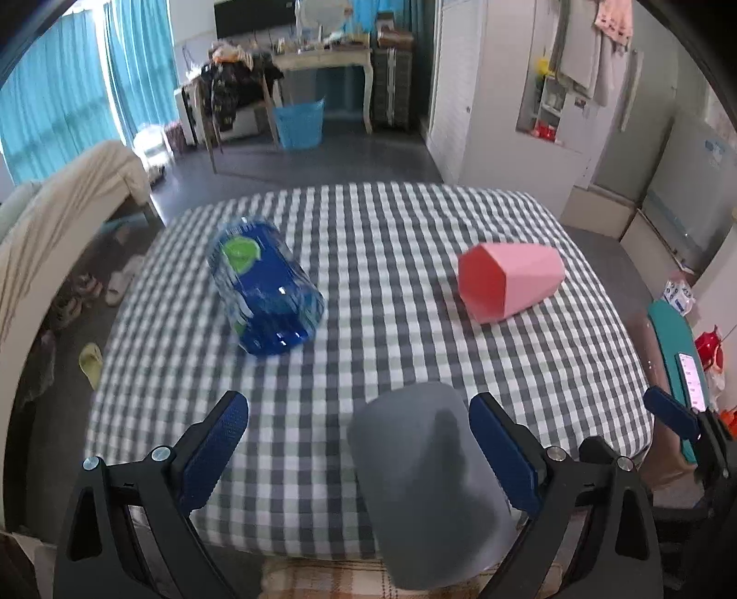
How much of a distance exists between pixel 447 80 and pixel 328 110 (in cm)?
134.3

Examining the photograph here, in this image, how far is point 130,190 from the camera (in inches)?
40.05

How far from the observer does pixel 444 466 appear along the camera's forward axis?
11.0cm

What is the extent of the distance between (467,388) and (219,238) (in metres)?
0.227

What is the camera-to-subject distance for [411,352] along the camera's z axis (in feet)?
0.714

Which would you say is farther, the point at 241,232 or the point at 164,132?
the point at 164,132

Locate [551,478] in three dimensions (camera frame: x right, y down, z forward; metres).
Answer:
(0.053, 0.045, 0.055)

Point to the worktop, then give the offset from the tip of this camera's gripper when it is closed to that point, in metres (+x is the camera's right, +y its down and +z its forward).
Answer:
[369, 239], offset (0.012, -0.117, 0.165)

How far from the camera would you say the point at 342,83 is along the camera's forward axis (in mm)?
1787

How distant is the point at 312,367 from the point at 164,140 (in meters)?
2.895

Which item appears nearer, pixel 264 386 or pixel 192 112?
pixel 264 386

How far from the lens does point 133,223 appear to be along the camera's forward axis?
127.5 centimetres

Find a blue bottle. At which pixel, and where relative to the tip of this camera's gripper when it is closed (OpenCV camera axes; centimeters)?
(265,288), offset (-5.8, -5.2, 4.3)

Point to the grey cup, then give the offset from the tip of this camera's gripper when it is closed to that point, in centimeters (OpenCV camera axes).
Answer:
[428,497], offset (3.1, 4.4, -2.8)

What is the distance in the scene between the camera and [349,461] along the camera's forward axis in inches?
6.71

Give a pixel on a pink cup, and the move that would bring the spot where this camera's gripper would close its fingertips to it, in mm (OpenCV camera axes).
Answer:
(509, 281), offset (111, -60, 56)

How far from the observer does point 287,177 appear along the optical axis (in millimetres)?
1447

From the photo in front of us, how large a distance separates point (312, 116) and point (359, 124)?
2.272 feet

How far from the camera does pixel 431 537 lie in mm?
92

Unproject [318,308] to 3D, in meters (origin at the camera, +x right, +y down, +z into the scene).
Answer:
(-0.029, -0.006, 0.205)
